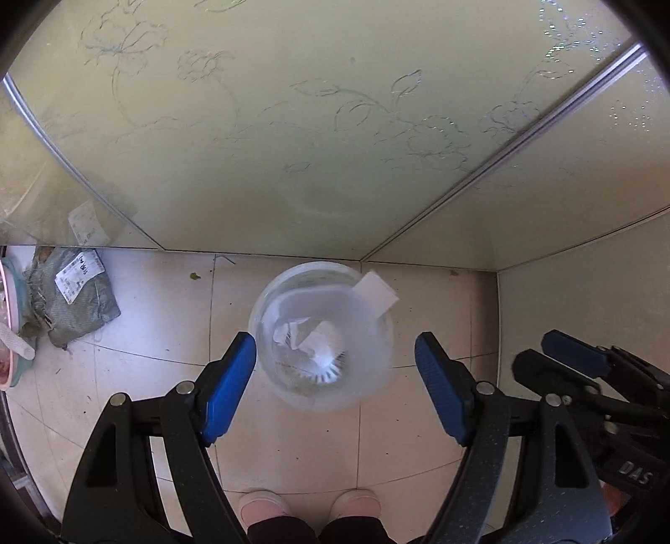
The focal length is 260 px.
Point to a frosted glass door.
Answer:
[293, 146]

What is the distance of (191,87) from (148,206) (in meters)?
0.213

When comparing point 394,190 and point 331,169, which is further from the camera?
point 394,190

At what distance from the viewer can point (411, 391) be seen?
45.5cm

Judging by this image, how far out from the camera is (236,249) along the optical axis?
1.398 feet

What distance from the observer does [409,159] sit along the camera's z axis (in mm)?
198

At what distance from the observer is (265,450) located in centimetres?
37.4

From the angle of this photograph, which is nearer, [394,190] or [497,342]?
[394,190]

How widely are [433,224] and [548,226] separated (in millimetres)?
185

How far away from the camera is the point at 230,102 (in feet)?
0.431

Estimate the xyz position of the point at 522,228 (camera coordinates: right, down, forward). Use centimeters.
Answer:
(26.5, -5.9, 29.3)

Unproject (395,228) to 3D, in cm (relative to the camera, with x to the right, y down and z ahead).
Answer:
(7.8, -5.5, 33.0)

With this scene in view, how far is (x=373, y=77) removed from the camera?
0.387 ft

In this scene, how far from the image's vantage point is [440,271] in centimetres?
49.3

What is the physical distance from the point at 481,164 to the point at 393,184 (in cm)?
8.9

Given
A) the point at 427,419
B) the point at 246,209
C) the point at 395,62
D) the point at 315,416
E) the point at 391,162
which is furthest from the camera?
the point at 427,419

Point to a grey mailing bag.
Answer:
(71, 301)

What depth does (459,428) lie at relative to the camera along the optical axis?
0.062 meters

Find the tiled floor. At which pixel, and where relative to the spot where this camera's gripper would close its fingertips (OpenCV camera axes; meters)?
(168, 318), offset (-0.297, 0.051, 0.251)

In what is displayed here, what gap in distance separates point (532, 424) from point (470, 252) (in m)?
0.391
